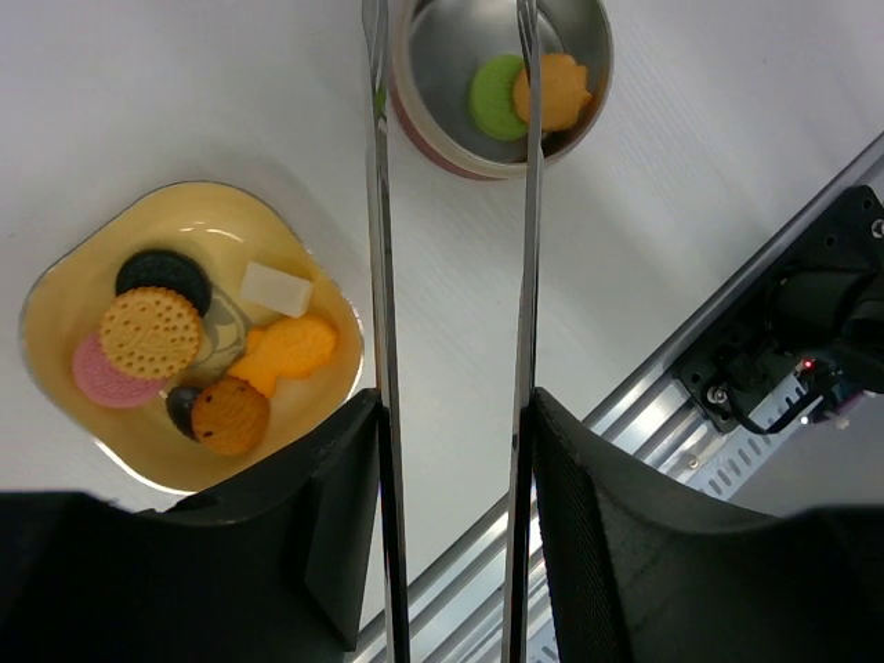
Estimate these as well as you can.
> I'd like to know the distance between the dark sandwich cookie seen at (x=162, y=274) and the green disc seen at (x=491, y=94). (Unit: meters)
about 0.202 m
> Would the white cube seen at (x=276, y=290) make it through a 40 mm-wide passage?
yes
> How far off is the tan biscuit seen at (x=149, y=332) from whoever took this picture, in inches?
about 10.7 in
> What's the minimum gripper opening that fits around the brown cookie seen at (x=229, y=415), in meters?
about 0.042 m
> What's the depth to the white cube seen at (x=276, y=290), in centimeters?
about 28.8 cm
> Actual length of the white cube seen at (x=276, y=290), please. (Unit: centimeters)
about 3.7 cm
